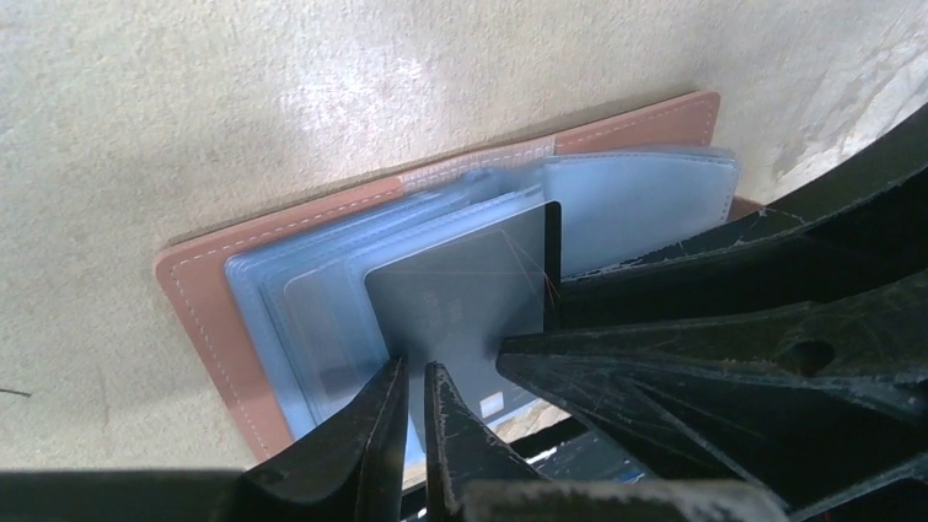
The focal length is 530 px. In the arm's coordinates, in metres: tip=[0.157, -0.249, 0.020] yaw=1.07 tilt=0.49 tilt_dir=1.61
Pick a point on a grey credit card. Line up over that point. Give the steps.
Grey credit card: at (466, 295)
Spot straight below the gripper: (394, 336)
Offset right in the picture ≈ 0.017 m
Offset up in the picture ≈ 0.019 m
Picture right, in the arm's axes = (cos(yaw), sin(yaw)) = (cos(1.07), sin(1.07)) = (0.480, 0.877)
Picture up, in the arm's axes = (-sin(yaw), cos(yaw)) = (-0.877, 0.480)
Move = offset right × picture right + offset up × picture up = 0.017 × (0.480, 0.877) + 0.019 × (-0.877, 0.480) = (-0.009, 0.024) m
New position = tip + move = (0.157, -0.249) + (-0.009, 0.024) = (0.148, -0.225) m
Length of the move = √((-0.009)² + 0.024²) = 0.026 m
Lined up to begin with (within 0.02 m)? 0.026 ≥ 0.02, so no
